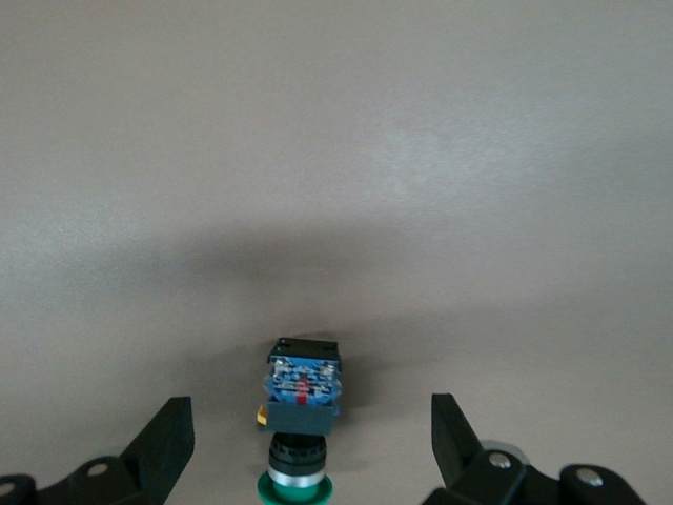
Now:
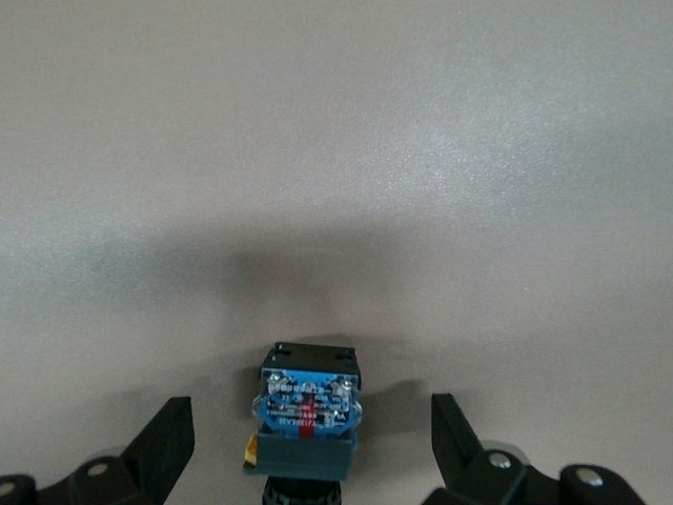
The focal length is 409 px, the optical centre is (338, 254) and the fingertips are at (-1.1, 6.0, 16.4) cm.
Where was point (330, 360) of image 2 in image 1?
[319, 350]
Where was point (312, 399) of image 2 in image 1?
[306, 377]
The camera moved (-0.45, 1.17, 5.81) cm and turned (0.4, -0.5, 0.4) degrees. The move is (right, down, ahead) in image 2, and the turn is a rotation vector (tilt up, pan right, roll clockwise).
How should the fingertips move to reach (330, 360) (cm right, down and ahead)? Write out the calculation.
Match in image 1: (319, 350)
Lens distortion: small
Without the rotation = (319, 350) rotated by (-0.4, 0.5, -0.4) degrees = (323, 353)
Shift in x = 323 - 330 = -7 px, too small to triangulate
Depth ≈ 14.8 cm
Right of the camera = (x - centre x) · depth / focal length = (330 - 338) · 14.8 / 409 = -0.3 cm
Down from the camera = (y - centre y) · depth / focal length = (360 - 254) · 14.8 / 409 = 3.8 cm
From the fingertips = (right, down, depth) - fingertips = (-0.3, 3.8, 14.8) - (-1.1, 6.0, 16.4) = (0.8, -2.2, -1.6) cm
Between the fingers? no
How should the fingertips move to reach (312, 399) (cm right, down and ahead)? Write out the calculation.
Match in image 1: (306, 377)
Lens distortion: small
Without the rotation = (306, 377) rotated by (-0.4, 0.5, -0.4) degrees = (310, 380)
Shift in y = 380 - 399 = -19 px
Pixels from centre = 380 - 254 = 126 px
Depth = (focal length · move down - pixels from centre · move ahead) / shift = (409 · 1.17 - 126 · 5.81) / (-19) = (478.53 - 732.06) / (-19) = -253.53 / (-19) = 13.3 cm
Right of the camera = (x - centre x) · depth / focal length = (312 - 338) · 13.3 / 409 = -0.8 cm
Down from the camera = (y - centre y) · depth / focal length = (399 - 254) · 13.3 / 409 = 4.7 cm
From the fingertips = (right, down, depth) - fingertips = (-0.8, 4.7, 13.3) - (-1.1, 6.0, 16.4) = (0.3, -1.3, -3.1) cm
Between the fingers? maybe
